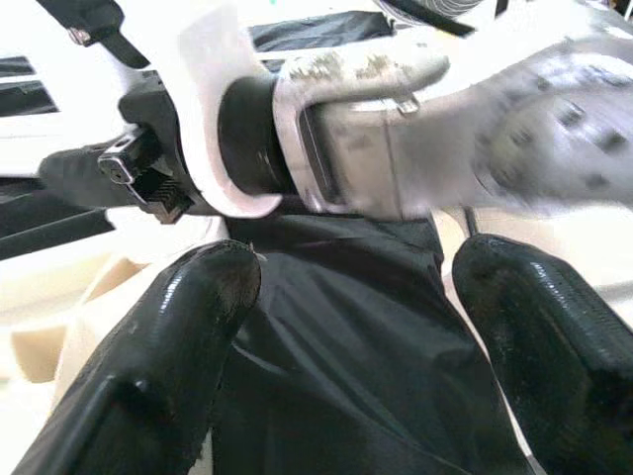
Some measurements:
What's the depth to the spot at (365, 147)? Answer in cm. 11.2cm
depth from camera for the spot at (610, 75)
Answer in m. 0.089m
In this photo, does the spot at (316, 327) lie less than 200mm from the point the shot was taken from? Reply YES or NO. NO
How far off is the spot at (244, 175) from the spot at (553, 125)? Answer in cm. 8.5cm
